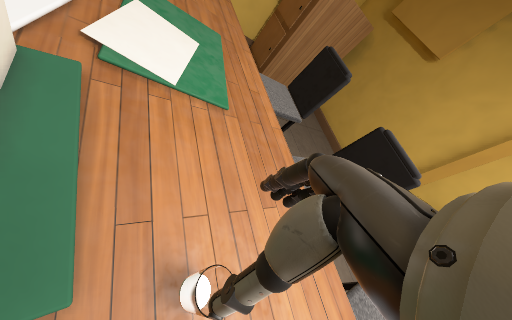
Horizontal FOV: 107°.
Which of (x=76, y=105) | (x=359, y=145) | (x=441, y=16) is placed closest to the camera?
(x=76, y=105)

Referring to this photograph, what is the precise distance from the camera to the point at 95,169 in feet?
1.193

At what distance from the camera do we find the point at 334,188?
0.254 ft

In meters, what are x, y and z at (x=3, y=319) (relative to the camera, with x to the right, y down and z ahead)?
(-0.291, 0.184, 0.219)

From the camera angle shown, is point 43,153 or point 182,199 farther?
point 182,199

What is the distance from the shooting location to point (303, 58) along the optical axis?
278.9 cm

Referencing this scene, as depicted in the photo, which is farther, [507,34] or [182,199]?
[507,34]

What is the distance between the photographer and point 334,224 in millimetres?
69

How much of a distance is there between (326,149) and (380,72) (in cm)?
132.0

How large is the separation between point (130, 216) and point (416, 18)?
3577 mm

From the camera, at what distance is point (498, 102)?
1907 mm

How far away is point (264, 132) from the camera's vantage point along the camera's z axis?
2.555ft

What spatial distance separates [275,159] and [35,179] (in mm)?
605

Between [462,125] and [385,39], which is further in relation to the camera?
[385,39]

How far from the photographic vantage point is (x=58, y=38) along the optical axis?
0.447 metres

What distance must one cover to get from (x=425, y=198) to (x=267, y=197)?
2612mm

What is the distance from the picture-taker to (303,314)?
47.8 cm

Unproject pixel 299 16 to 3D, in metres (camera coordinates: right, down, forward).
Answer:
(0.537, -1.771, 2.343)

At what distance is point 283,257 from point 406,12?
366.5 centimetres

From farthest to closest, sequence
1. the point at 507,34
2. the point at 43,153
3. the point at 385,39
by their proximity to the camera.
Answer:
the point at 385,39
the point at 507,34
the point at 43,153

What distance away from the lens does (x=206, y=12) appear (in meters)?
1.010

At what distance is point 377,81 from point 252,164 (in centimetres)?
300.6

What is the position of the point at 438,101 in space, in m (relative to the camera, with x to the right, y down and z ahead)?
(2.160, -0.692, 2.247)
